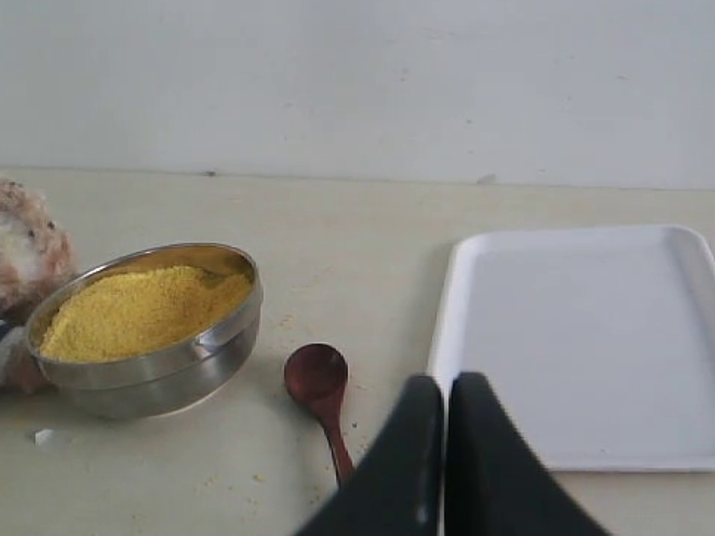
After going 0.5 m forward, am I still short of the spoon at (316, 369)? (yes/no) no
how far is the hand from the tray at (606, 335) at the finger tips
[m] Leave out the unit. 0.380
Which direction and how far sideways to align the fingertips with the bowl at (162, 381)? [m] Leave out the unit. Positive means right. -0.160
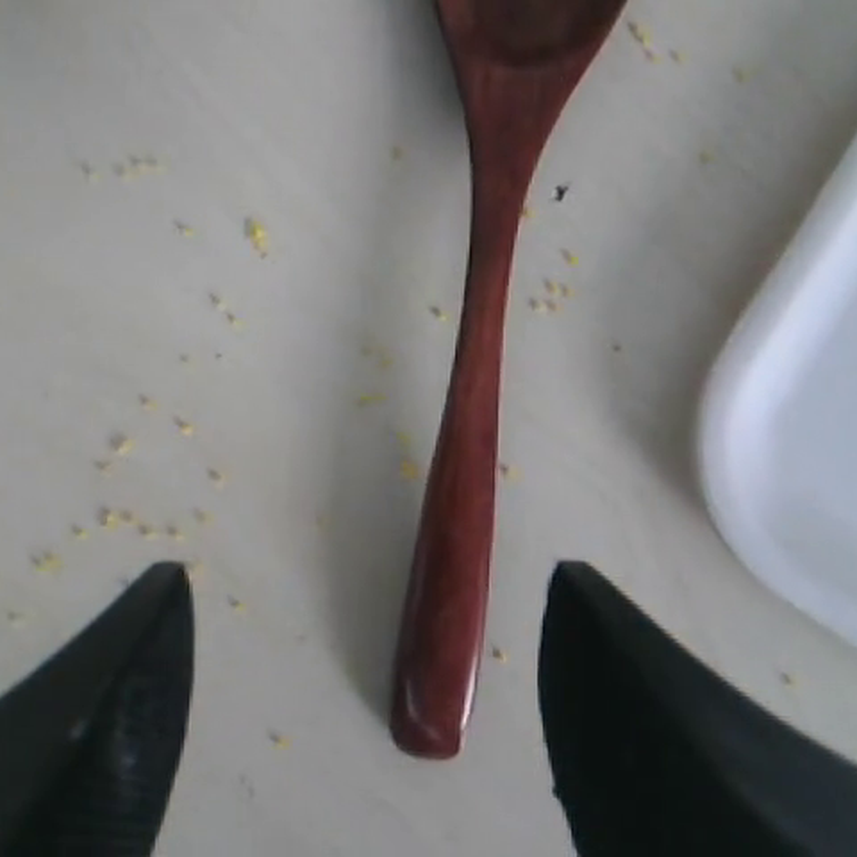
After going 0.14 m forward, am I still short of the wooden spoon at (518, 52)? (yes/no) no
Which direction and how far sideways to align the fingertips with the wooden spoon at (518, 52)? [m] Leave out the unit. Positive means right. +0.028
